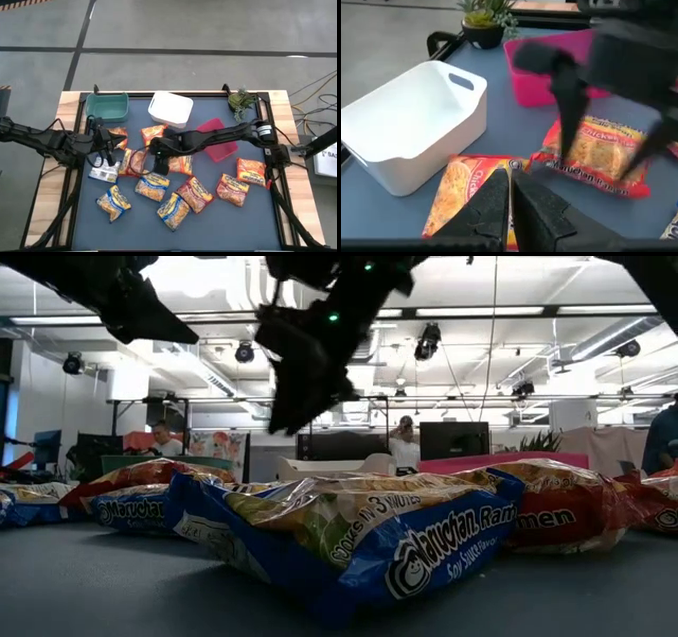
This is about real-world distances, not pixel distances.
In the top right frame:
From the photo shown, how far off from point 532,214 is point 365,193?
356mm

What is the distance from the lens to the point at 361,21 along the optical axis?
3150mm

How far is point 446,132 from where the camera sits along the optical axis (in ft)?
1.170

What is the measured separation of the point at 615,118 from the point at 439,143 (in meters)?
0.270

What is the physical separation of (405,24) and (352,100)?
1348mm

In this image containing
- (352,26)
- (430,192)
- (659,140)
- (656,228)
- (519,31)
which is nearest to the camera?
(659,140)

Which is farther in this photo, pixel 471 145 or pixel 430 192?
pixel 471 145

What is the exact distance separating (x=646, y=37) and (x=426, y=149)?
0.260m

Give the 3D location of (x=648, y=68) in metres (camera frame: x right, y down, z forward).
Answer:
(0.075, -0.031, 0.160)

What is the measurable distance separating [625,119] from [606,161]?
133 millimetres

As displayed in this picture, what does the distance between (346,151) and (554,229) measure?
1.420 ft

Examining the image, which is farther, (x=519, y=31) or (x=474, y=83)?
(x=519, y=31)

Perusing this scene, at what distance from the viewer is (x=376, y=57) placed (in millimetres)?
2451

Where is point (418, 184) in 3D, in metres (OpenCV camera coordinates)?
(-0.120, 0.077, 0.356)

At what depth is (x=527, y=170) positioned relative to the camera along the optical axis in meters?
0.356

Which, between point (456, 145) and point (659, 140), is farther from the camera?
point (456, 145)

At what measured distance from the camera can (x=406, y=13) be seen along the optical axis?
320.9 centimetres

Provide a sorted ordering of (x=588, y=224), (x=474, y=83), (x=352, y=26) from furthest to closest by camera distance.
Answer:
(x=352, y=26)
(x=474, y=83)
(x=588, y=224)

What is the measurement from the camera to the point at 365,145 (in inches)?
15.59

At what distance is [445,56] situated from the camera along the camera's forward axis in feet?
2.050

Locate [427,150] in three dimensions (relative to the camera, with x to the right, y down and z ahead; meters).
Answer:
(-0.102, 0.030, 0.338)

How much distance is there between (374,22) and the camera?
3.099 meters

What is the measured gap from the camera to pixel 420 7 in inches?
131.67
